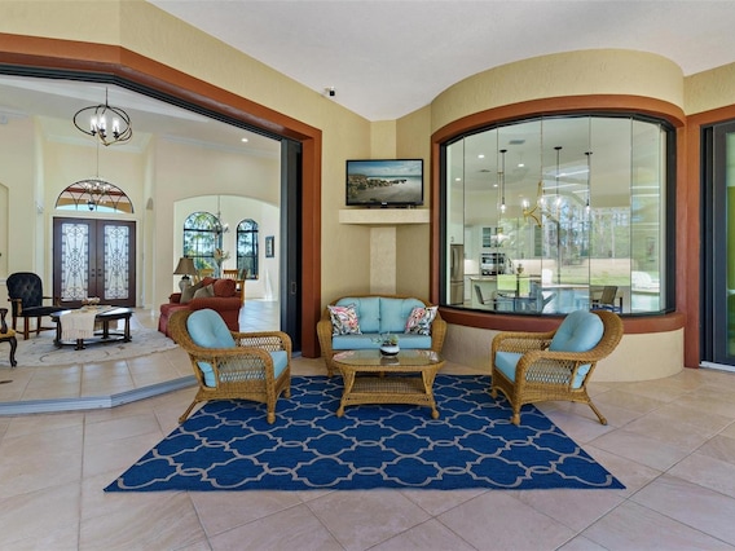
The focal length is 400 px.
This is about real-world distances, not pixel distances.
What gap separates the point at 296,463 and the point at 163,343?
4.65 metres

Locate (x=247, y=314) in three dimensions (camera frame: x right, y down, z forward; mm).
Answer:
(-3040, 1008, 10404)

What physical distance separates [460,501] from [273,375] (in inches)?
71.6

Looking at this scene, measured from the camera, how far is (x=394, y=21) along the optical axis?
3890mm

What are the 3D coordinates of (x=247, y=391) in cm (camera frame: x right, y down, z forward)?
(-102, 99, 348)

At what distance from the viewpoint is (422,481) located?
2.44m

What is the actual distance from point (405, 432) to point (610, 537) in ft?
4.98

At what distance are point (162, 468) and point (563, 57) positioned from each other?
17.7 feet

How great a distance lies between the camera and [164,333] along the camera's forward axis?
23.6 ft

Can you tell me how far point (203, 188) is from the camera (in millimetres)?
10259

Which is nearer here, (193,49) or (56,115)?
(193,49)

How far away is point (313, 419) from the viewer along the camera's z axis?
3.45 m

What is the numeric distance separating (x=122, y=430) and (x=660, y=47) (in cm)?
644

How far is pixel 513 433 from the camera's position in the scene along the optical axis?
10.2 feet

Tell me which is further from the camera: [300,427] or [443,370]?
[443,370]

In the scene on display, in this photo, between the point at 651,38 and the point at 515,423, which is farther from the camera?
the point at 651,38

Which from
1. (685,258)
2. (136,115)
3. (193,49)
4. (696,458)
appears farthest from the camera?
(136,115)

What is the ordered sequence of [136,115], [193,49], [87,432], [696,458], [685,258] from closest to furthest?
[696,458]
[87,432]
[193,49]
[685,258]
[136,115]

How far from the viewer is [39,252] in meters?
9.45

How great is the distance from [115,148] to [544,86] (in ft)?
35.6

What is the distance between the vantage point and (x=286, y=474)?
255cm

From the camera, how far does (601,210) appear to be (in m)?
7.19

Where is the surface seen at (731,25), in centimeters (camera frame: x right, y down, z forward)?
(357, -245, 384)
